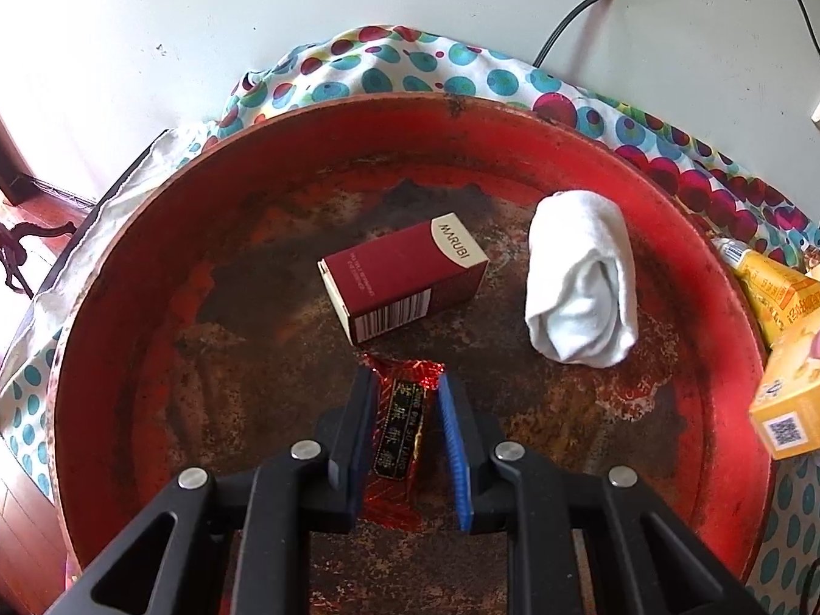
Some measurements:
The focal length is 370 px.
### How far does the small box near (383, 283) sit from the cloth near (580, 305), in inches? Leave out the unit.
2.9

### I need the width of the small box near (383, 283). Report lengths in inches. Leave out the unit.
1.4

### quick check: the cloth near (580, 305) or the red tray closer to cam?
cloth

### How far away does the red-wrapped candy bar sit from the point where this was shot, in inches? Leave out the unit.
5.2

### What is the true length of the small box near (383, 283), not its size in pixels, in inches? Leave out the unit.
2.5

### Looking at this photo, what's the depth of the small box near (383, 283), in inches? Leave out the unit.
5.5

